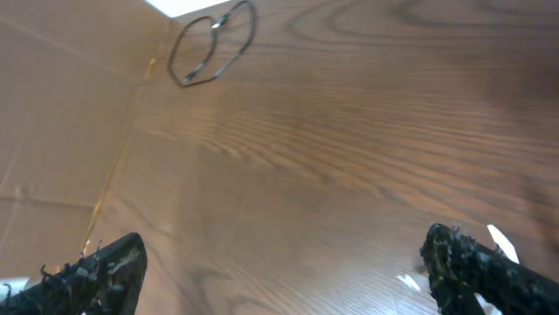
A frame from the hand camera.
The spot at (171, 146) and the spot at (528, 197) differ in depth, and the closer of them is the spot at (528, 197).
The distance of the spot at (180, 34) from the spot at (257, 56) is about 36 centimetres.
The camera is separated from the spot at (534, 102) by 26 centimetres.
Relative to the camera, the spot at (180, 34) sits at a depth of 78 centimetres.
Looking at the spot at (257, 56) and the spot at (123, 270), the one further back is the spot at (257, 56).
